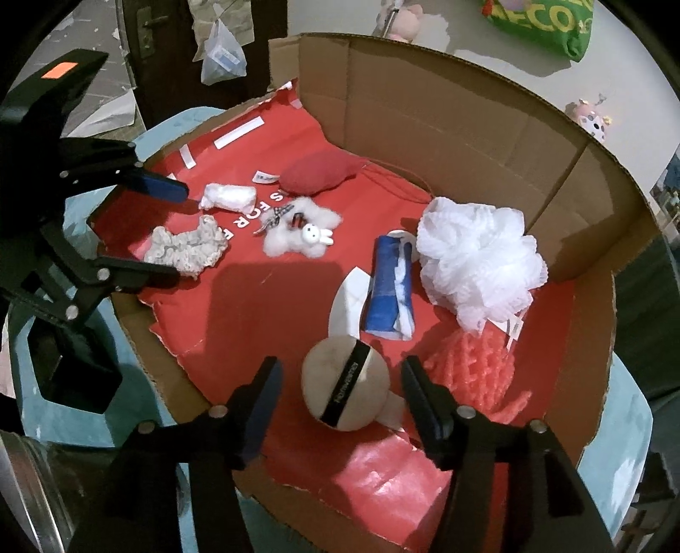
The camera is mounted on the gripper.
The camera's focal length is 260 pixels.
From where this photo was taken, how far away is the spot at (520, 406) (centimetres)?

about 9.8 cm

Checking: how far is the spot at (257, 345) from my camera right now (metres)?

about 0.158 m

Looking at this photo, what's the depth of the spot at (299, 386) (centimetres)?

about 14.9 cm

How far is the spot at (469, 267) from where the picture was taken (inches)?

about 5.4 in

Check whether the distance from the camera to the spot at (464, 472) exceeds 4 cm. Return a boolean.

true

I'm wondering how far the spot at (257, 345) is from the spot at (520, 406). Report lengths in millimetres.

about 155 mm

